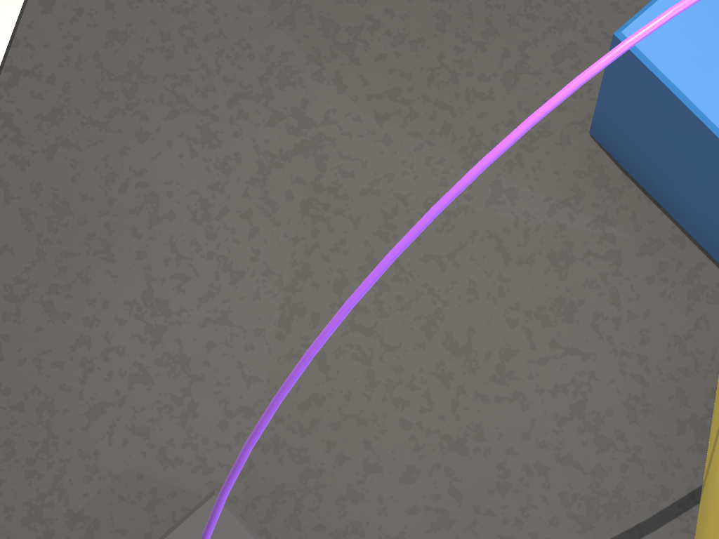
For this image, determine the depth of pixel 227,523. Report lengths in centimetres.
It's 102.7 cm away.
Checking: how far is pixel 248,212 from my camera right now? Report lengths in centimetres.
Roughly 109.3 cm from the viewpoint.
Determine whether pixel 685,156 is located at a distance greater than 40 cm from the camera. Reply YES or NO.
YES
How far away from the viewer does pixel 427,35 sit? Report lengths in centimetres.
The depth is 111.6 cm.
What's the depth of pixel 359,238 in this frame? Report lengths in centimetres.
The depth is 108.9 cm.
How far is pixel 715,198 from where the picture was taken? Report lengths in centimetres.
That's 103.4 cm.
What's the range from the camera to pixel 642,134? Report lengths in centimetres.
104.9 cm, roughly.
